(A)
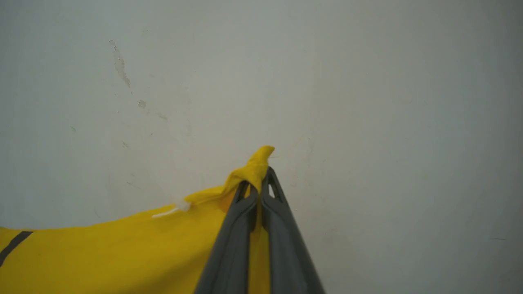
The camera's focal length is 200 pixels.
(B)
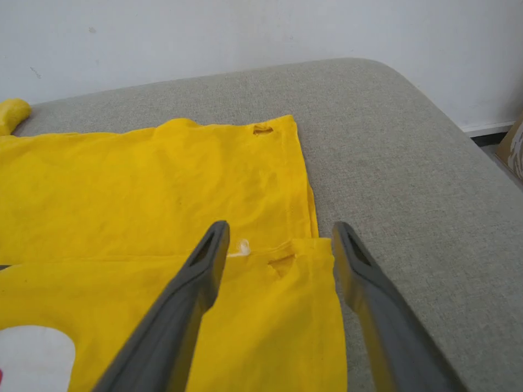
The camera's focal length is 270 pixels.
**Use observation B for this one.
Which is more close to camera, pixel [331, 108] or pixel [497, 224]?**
pixel [497, 224]

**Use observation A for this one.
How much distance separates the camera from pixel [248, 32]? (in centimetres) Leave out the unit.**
36.0

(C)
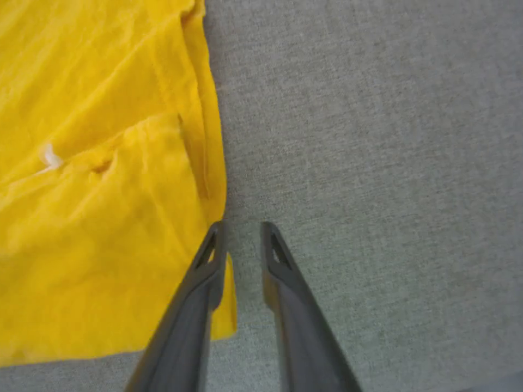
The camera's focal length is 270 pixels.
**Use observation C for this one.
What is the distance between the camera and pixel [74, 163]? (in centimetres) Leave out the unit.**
10.2

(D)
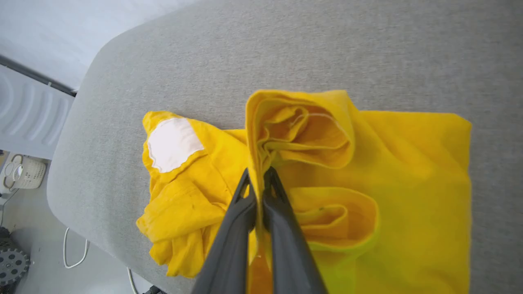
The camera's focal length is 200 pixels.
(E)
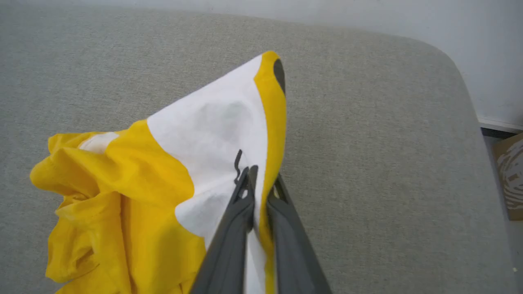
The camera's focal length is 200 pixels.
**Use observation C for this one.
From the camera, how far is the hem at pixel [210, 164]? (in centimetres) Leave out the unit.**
11.5

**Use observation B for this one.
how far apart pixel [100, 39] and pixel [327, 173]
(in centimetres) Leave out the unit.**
44.5

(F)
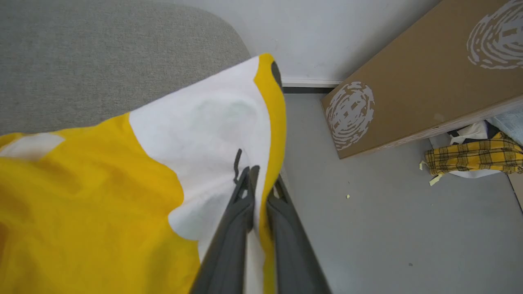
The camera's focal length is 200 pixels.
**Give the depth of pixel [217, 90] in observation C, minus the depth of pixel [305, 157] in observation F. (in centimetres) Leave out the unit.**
-54.8

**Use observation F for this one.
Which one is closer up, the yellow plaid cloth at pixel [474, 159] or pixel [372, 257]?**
pixel [372, 257]

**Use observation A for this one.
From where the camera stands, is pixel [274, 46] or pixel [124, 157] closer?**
pixel [274, 46]

